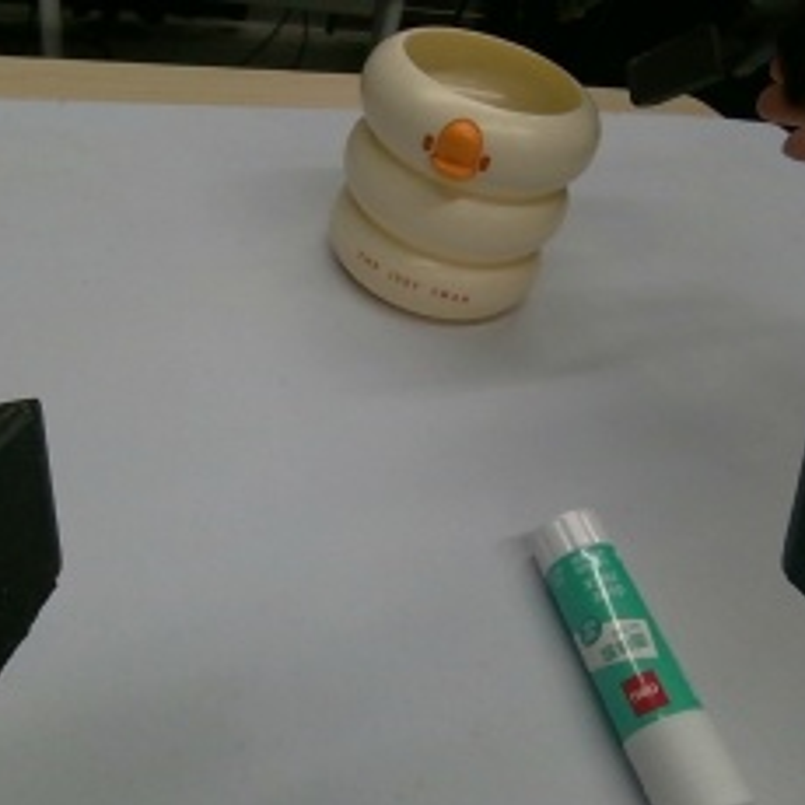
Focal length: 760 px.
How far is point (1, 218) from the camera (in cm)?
32.6
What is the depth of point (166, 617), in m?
0.221
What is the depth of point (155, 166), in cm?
38.2
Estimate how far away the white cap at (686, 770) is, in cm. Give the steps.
Real size ≈ 2.5 cm
Opposite edges: (645, 792), (726, 751)
Size in pixels = √((726 - 645)² + (792 - 751)²) = 91 px
Depth = focal length × real size / size in pixels = 760 × 2.5 / 91 = 20.9 cm
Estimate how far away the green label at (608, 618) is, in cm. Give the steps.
Real size ≈ 5.5 cm
Opposite edges: (575, 551), (659, 720)
Size in pixels = √((659 - 575)² + (720 - 551)²) = 189 px
Depth = focal length × real size / size in pixels = 760 × 5.5 / 189 = 22.1 cm
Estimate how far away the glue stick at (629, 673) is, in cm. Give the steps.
Real size ≈ 2.2 cm
Opposite edges: (601, 688), (670, 653)
Size in pixels = √((670 - 601)² + (688 - 653)²) = 77 px
Depth = focal length × real size / size in pixels = 760 × 2.2 / 77 = 21.7 cm
